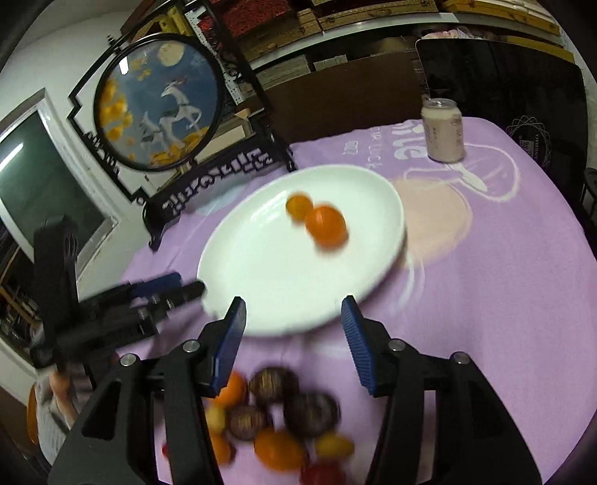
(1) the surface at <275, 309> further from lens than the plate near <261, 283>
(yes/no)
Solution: no
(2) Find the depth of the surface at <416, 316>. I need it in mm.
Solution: Measured from the camera, the surface at <416, 316> is 163 mm away.
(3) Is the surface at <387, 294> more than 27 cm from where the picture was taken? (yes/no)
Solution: no
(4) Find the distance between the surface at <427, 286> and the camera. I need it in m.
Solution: The surface at <427, 286> is at a depth of 0.176 m.
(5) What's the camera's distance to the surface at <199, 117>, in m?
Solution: Looking through the camera, the surface at <199, 117> is about 0.377 m away.
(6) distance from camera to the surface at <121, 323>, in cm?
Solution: Looking through the camera, the surface at <121, 323> is about 11.0 cm away.
